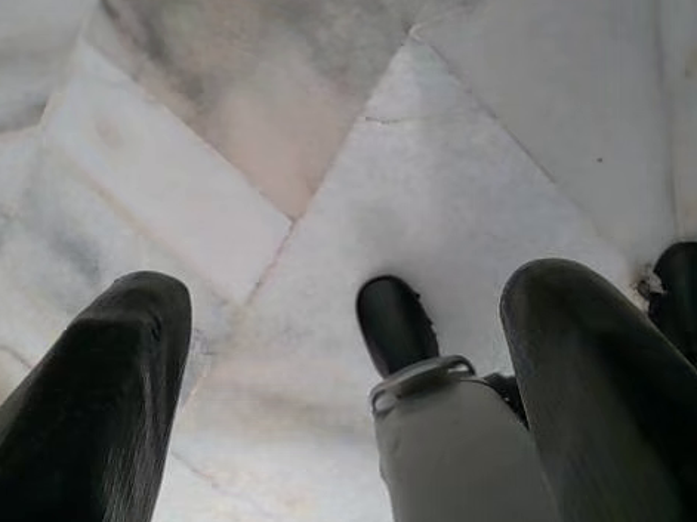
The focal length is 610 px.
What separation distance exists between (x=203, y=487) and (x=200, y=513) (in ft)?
0.110

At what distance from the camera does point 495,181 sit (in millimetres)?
636

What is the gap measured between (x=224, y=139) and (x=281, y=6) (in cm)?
15.2

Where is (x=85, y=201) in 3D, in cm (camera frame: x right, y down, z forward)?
(-29.6, -6.6, 65.8)

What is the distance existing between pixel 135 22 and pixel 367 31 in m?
0.252

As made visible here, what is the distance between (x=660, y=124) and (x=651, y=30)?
95 mm

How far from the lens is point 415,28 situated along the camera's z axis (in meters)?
0.625

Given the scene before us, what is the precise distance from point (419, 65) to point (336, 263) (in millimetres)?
224

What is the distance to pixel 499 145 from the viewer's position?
0.632 metres

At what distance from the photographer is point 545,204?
636 millimetres

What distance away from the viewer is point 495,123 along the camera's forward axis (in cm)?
63.0

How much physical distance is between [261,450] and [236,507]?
0.256 ft

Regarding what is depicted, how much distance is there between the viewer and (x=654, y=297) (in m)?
0.634

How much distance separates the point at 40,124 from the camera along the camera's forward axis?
653 millimetres

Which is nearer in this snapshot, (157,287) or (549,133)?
(157,287)

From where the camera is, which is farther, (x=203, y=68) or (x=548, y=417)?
(x=203, y=68)

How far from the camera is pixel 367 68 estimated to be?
2.067 ft

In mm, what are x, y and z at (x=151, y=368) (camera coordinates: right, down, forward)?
(-25, 14, 76)

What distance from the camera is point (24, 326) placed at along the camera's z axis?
2.233 ft

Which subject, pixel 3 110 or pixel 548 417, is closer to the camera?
pixel 548 417

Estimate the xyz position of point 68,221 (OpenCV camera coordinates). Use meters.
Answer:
(-0.317, -0.045, 0.662)
